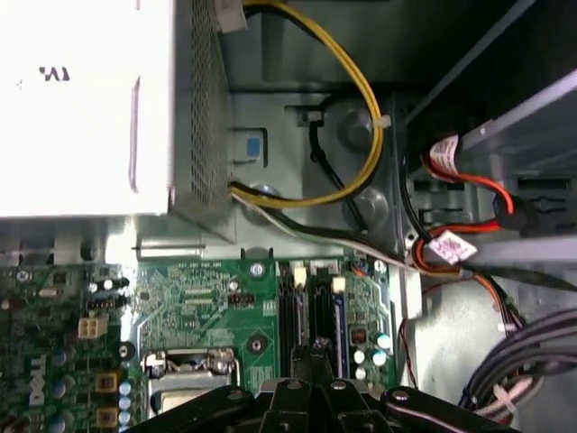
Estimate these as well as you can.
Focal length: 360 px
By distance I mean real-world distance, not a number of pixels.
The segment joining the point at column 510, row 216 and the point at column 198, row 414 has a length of 13.6 centimeters.
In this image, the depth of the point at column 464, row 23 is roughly 16.3 centimeters.
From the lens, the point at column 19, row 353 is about 19.7 centimeters away.
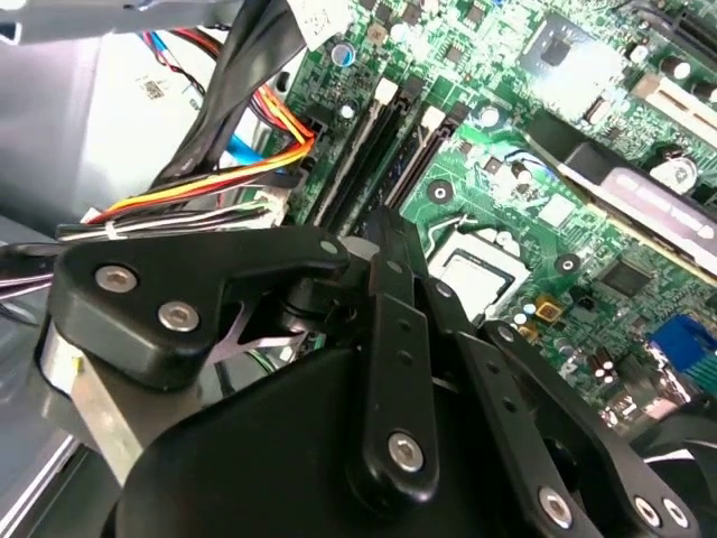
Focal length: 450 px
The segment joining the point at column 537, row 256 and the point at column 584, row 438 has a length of 13.5 centimeters.
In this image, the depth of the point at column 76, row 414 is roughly 8.1 centimeters.
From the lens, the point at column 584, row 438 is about 9.6 centimeters away.
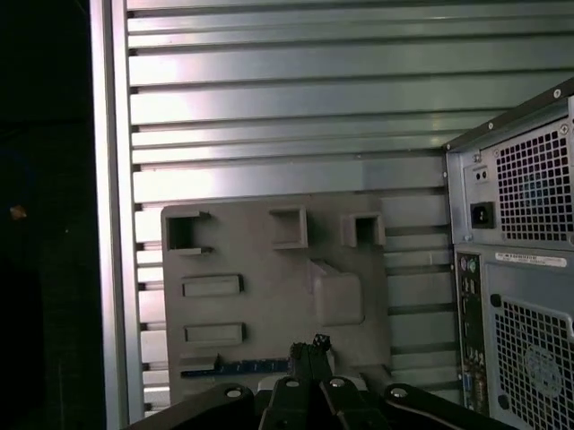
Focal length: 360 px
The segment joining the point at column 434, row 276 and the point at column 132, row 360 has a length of 31.3 centimeters.
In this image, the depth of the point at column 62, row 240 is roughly 115.0 centimeters.
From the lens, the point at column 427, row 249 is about 36.1 centimeters away.
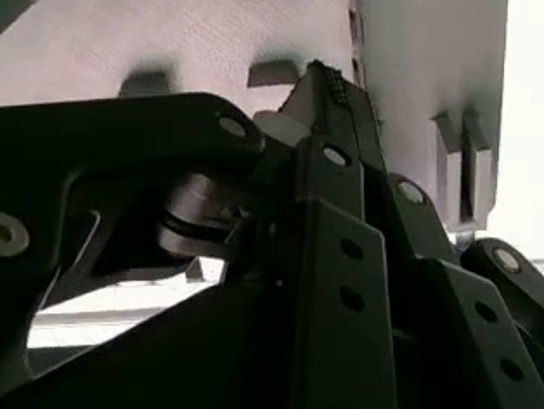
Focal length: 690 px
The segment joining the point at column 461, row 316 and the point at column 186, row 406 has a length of 4.1 centimeters.
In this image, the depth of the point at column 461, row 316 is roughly 9.4 centimeters.
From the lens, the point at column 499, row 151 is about 26.2 centimeters away.
